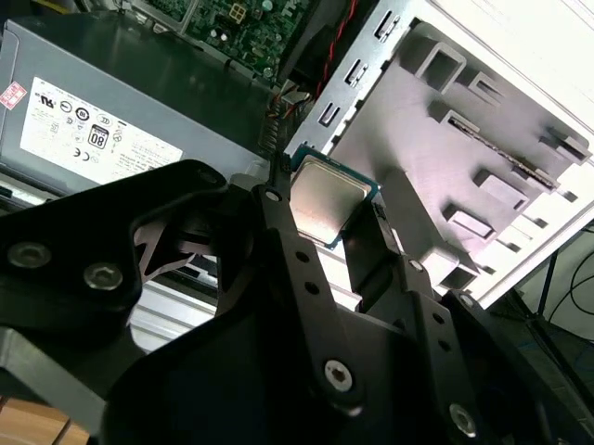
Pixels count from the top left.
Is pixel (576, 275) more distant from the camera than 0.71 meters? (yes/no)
yes
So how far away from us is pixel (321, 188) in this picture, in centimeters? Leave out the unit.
14.8
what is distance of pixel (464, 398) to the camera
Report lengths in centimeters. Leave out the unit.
7.2
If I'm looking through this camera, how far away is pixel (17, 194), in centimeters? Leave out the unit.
20.1
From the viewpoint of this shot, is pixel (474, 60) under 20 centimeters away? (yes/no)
no
